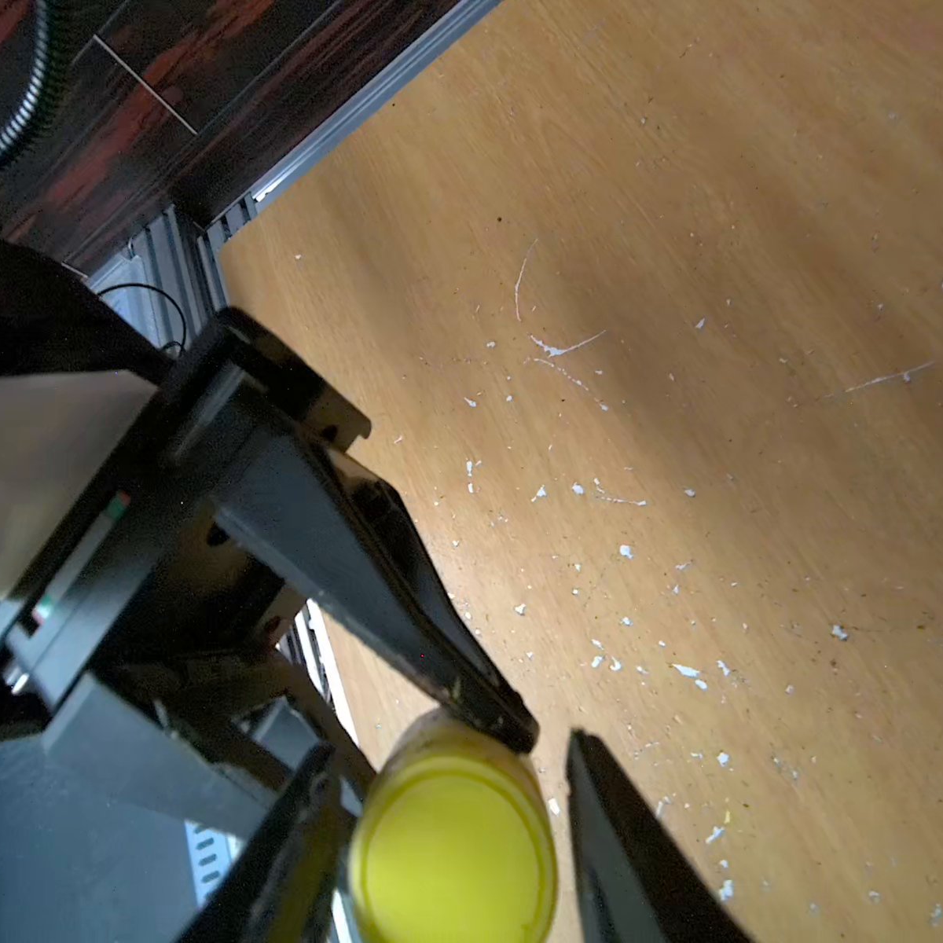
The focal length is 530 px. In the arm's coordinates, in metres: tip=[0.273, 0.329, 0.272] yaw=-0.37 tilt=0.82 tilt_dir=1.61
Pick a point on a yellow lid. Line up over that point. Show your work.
Yellow lid: at (450, 859)
Spot straight below the gripper: (444, 767)
Gap right in the image ≈ 0.006 m
Gap up in the image ≈ -0.010 m
Image right, in the arm's axes = (cos(yaw), sin(yaw)) = (cos(-0.37), sin(-0.37)) = (0.932, -0.362)
Image up, in the arm's axes = (-sin(yaw), cos(yaw)) = (0.362, 0.932)
Move = gap right × image right + gap up × image up = 0.006 × (0.932, -0.362) + (-0.010) × (0.362, 0.932) = (0.002, -0.011) m
New position = tip + move = (0.273, 0.329) + (0.002, -0.011) = (0.275, 0.318) m
Length of the move = √(0.002² + (-0.011)²) = 0.011 m
Lined up to begin with (within 0.02 m)? 0.011 < 0.02, so yes
